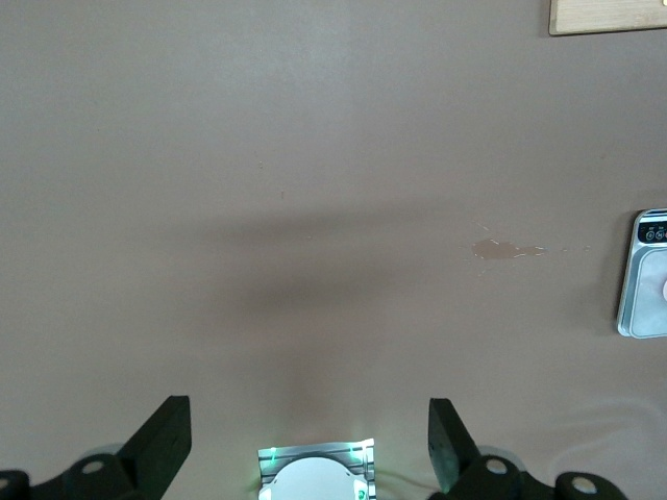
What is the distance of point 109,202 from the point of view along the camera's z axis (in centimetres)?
53.1

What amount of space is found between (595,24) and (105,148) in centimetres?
63.3

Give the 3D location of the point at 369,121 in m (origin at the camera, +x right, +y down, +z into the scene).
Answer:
(0.042, -0.172, 0.521)

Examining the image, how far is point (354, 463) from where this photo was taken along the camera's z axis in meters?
0.70

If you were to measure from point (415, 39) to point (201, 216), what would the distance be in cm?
35.5

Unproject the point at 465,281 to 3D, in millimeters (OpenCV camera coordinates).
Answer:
(192, 41, 602)

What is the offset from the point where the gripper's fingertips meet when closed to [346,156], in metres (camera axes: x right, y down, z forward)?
(0.023, -0.191, 0.369)

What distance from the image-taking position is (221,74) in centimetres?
49.2

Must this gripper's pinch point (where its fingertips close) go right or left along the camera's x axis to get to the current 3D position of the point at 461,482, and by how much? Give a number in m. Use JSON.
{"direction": "right", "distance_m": 0.041}

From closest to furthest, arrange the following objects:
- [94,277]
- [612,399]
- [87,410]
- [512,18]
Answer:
[512,18] → [94,277] → [87,410] → [612,399]

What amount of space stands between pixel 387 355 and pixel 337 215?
0.785 feet

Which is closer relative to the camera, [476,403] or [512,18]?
[512,18]

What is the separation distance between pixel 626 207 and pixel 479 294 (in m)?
0.24

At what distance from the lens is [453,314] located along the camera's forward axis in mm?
618

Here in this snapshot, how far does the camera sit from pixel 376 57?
1.632 ft

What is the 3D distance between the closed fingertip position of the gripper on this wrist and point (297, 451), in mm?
588

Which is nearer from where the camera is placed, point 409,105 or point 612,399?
point 409,105

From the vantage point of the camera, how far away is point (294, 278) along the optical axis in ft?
1.91

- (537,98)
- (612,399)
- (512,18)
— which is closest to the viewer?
(512,18)

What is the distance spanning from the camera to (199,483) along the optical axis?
69.2cm

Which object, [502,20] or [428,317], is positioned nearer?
[502,20]

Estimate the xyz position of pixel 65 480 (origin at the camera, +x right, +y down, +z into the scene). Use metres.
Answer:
(-0.067, 0.056, 0.099)

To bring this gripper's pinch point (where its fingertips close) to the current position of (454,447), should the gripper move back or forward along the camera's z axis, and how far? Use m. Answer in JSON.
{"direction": "back", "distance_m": 0.048}

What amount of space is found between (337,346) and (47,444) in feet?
1.62

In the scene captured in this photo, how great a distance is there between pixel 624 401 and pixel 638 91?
20.02 inches

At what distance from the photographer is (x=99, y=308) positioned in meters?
0.58

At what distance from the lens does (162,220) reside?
0.54 metres
